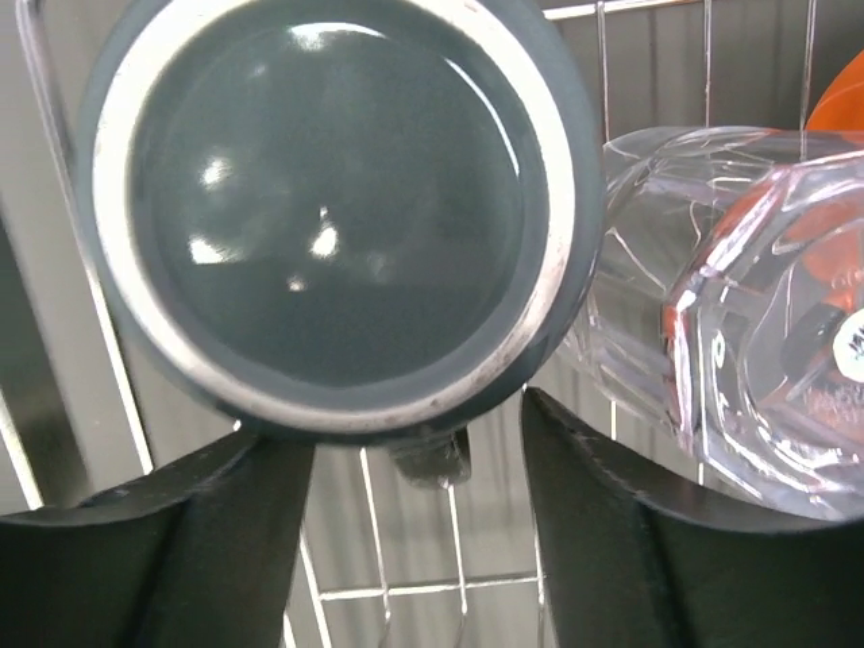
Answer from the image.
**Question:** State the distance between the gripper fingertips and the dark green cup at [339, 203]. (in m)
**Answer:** 0.082 m

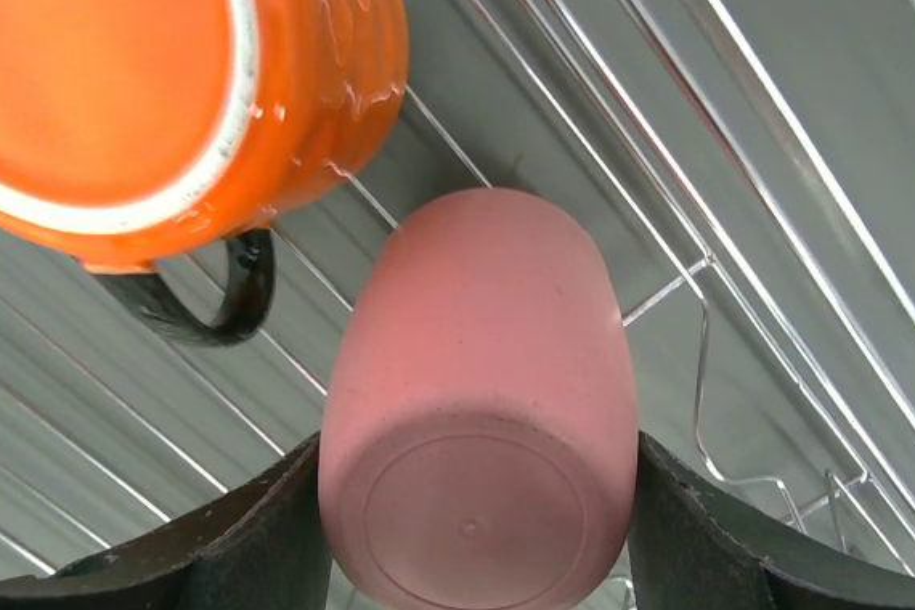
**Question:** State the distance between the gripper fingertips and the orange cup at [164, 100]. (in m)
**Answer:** 0.094 m

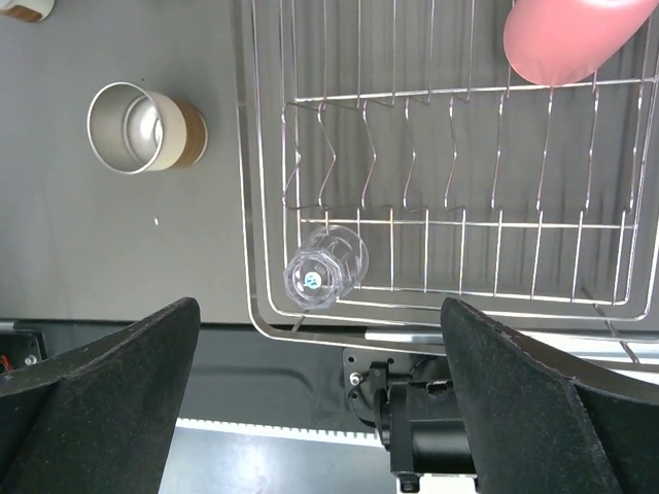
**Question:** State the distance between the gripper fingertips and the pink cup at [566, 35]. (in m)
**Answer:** 0.216 m

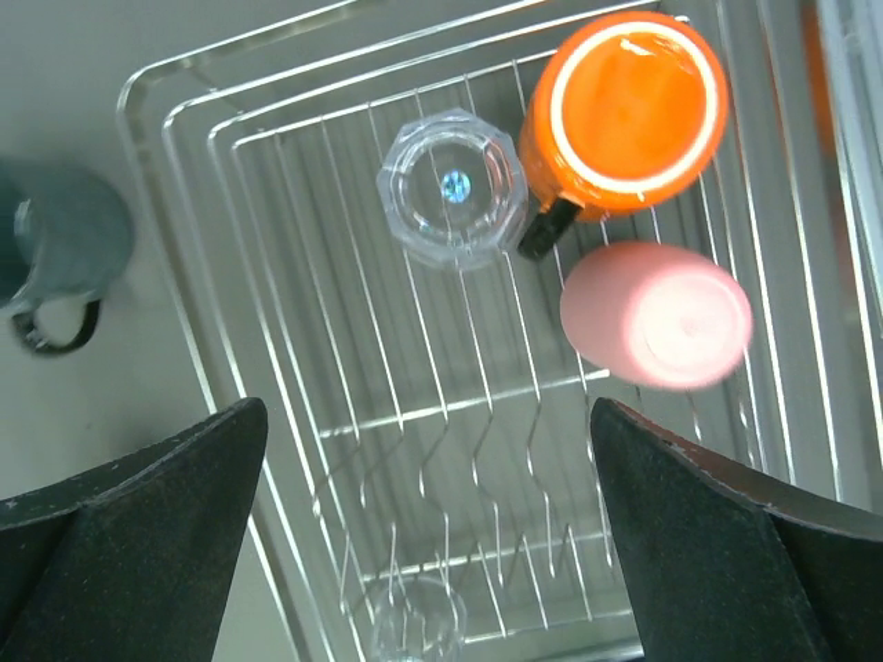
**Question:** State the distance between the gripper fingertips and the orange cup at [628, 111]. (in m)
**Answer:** 0.166 m

